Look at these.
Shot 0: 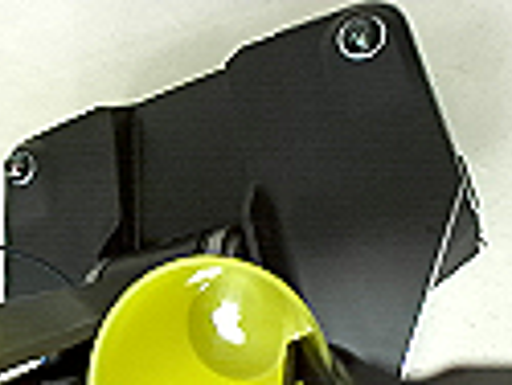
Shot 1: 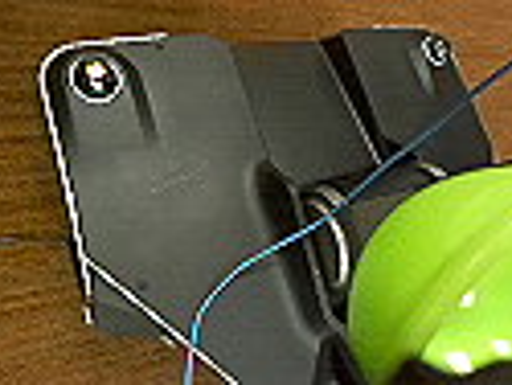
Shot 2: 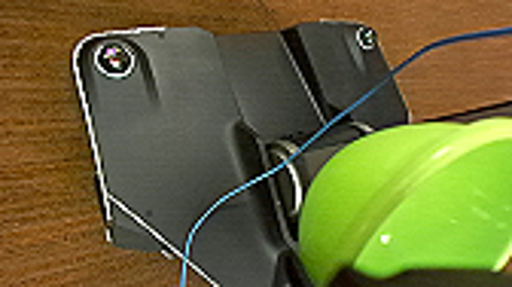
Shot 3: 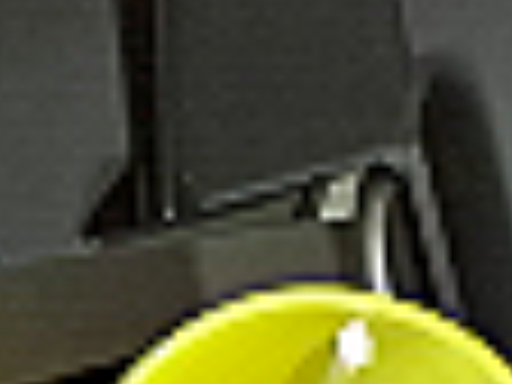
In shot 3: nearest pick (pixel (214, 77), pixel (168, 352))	pixel (168, 352)
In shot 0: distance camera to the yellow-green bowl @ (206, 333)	6.4 inches
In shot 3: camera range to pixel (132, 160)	21.6 inches
